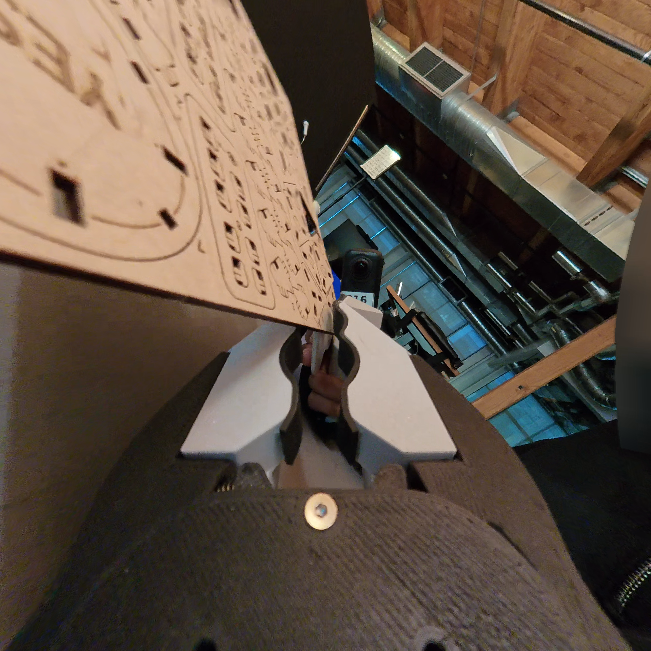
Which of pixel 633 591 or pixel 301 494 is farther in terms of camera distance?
pixel 633 591

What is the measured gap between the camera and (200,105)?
0.202ft

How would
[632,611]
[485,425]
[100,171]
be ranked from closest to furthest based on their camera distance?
[100,171], [485,425], [632,611]

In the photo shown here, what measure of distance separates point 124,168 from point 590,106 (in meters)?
3.87

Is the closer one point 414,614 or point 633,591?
point 414,614

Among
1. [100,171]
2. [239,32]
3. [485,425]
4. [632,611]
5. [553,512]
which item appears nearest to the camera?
[100,171]

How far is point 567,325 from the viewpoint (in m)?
3.53

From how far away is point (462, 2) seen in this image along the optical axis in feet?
9.17

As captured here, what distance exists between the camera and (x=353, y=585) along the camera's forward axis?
0.137 feet

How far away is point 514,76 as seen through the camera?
2.65 meters

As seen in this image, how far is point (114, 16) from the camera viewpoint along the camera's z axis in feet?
0.15

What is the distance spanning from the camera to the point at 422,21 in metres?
3.05

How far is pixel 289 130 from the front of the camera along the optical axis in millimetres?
118

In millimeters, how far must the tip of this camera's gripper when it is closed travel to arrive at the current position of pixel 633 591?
239

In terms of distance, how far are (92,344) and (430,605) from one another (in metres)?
0.15

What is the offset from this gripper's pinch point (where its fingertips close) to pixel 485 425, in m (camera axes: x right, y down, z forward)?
(0.041, 0.040, -0.082)

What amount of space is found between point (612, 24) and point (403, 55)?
179.3 centimetres

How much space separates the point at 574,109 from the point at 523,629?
3974 millimetres

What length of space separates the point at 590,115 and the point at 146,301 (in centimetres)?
388.2

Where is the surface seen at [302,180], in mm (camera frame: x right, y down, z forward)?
(-10, -66, 124)

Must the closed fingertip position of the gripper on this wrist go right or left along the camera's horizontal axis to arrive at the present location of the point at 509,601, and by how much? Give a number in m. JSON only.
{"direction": "right", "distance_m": 0.027}

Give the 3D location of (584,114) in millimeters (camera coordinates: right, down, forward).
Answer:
(2369, -1931, 2499)

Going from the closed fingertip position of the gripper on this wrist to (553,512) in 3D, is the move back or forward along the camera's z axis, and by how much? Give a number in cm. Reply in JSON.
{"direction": "forward", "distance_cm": 6.1}

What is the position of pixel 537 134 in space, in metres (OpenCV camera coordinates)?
(2.278, -2.059, 2.938)

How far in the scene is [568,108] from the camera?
2576 millimetres

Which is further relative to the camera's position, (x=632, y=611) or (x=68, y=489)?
(x=632, y=611)

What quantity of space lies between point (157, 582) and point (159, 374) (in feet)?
0.41
